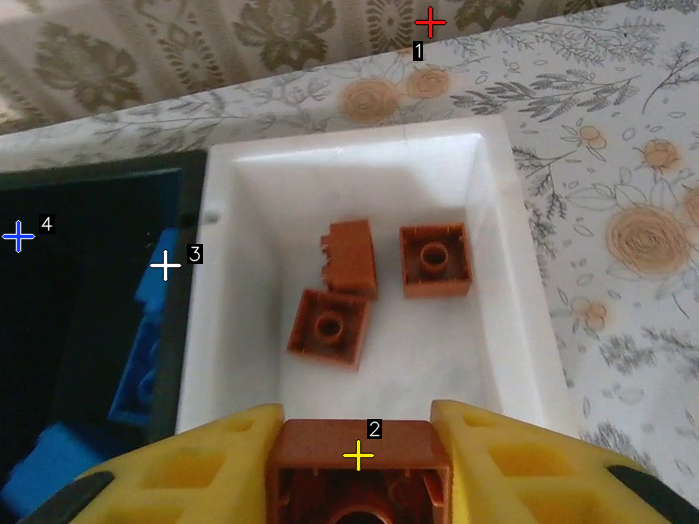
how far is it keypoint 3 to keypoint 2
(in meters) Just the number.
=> 0.164
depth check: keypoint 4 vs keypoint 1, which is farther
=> keypoint 1
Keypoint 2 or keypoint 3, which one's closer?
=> keypoint 2
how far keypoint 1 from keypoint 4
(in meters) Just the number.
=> 0.285
